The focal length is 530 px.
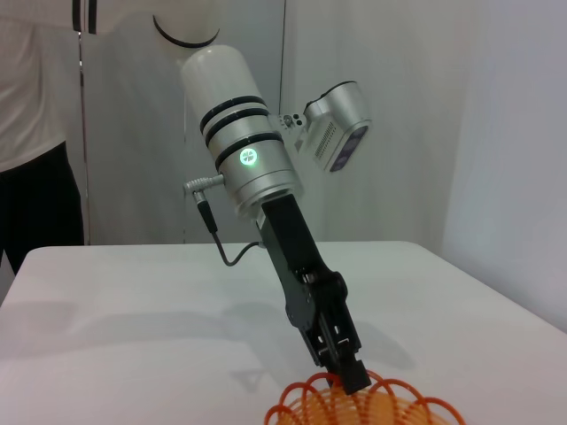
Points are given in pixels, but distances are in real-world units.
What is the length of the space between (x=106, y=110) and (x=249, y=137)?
1.52 metres

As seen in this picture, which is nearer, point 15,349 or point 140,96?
point 15,349

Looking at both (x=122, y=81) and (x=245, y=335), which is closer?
(x=245, y=335)

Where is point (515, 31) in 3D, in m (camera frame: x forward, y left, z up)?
(0.764, -0.318, 0.258)

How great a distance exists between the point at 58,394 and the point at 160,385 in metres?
0.08

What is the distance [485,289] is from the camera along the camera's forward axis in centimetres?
75.7

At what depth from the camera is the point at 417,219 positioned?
1.03 meters

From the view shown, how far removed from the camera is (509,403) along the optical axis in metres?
0.49

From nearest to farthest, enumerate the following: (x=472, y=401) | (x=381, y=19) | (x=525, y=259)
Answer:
(x=472, y=401)
(x=525, y=259)
(x=381, y=19)

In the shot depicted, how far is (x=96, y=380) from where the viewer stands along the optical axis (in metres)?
0.45

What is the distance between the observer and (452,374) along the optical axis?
1.714ft

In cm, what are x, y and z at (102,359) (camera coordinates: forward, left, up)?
(48.7, 16.9, -13.1)

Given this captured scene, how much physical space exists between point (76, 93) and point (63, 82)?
49 mm

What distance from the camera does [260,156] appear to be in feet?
1.28

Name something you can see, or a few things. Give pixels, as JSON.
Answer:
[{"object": "white shirt", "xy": [35, 88]}]

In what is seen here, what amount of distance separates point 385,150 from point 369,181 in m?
0.10

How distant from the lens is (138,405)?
428mm

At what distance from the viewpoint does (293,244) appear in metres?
0.38
